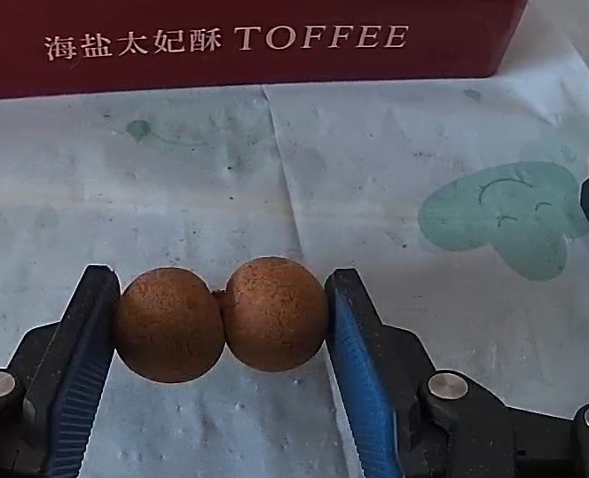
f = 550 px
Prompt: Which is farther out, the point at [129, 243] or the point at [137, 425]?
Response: The point at [129, 243]

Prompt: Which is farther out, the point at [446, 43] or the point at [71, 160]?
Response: The point at [446, 43]

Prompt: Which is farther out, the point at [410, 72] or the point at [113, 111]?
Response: The point at [410, 72]

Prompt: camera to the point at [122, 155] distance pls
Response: Approximately 15.8 centimetres

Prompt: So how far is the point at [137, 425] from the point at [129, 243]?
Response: Approximately 5.0 centimetres

